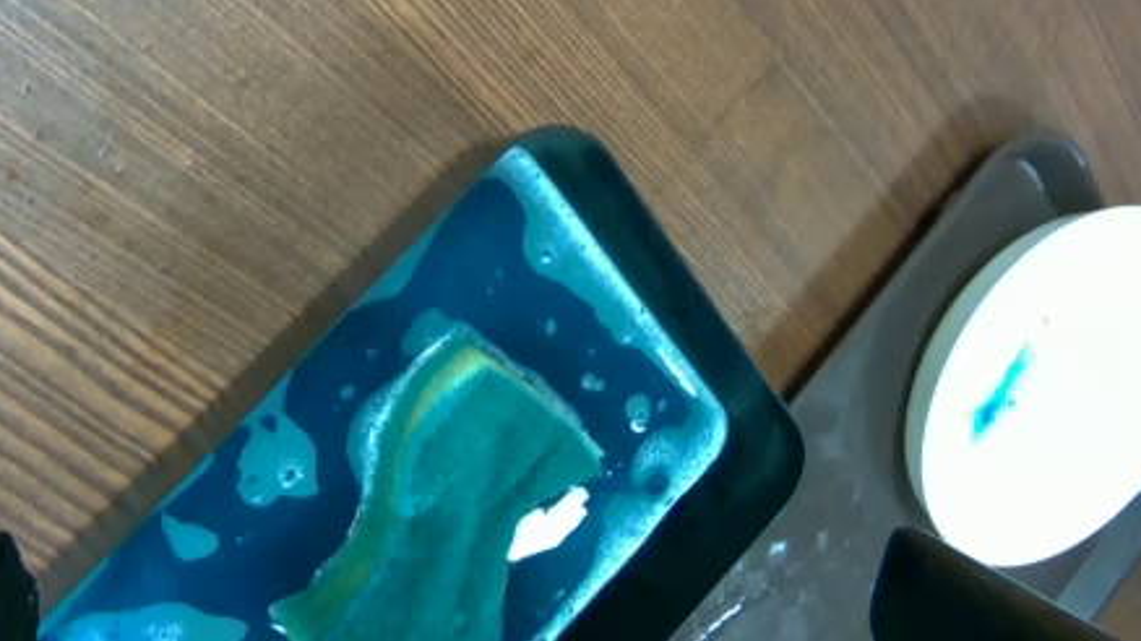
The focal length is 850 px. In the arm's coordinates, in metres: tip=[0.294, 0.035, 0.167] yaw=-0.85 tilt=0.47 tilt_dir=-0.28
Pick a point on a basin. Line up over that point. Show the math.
Basin: pixel (584, 222)
Going straight down, the gripper lands at: (222, 273)
Offset right in the picture ≈ 0.125 m
Offset up in the picture ≈ 0.010 m
Picture right, in the arm's axes = (cos(yaw), sin(yaw)) = (cos(-0.85), sin(-0.85)) = (0.660, -0.751)
Picture up, in the arm's axes = (-sin(yaw), cos(yaw)) = (0.751, 0.660)
Move = offset right × picture right + offset up × picture up = 0.125 × (0.660, -0.751) + 0.010 × (0.751, 0.660) = (0.090, -0.087) m
New position = tip + move = (0.294, 0.035) + (0.090, -0.087) = (0.384, -0.052) m
Length of the move = √(0.090² + (-0.087)²) = 0.125 m
Already lined up (within 0.02 m)? 0.125 ≥ 0.02, so no
